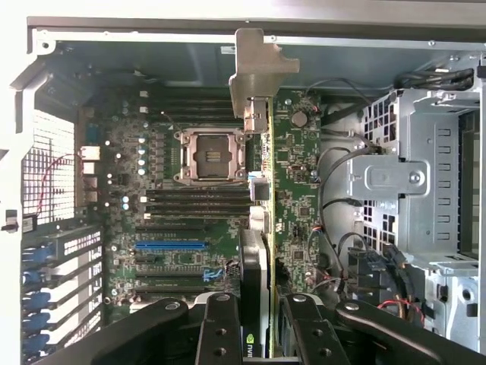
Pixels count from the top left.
From this photo, how wide is the CPU socket at (211, 151)? Answer in centimetres. Leave out the unit.
8
